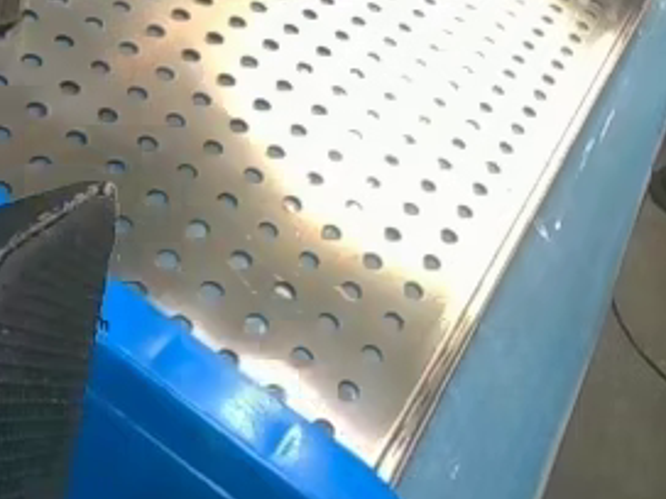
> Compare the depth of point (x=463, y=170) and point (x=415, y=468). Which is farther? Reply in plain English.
Point (x=463, y=170) lies farther out.
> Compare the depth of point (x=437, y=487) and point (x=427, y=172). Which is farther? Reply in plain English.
Point (x=427, y=172) lies farther out.
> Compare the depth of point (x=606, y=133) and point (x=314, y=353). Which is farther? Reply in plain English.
Point (x=606, y=133) lies farther out.
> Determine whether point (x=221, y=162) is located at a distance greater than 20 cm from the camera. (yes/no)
yes
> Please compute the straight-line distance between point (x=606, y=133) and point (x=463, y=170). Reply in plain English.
Around 8.1 cm, point to point.
